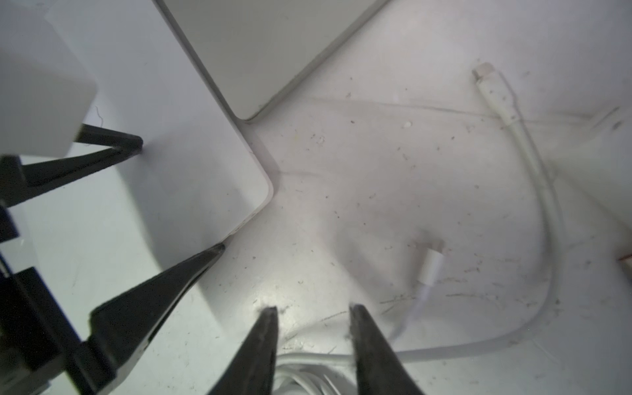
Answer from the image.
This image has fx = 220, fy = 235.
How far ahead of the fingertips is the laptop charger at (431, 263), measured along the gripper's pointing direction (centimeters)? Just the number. 3
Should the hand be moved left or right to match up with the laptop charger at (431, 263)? right
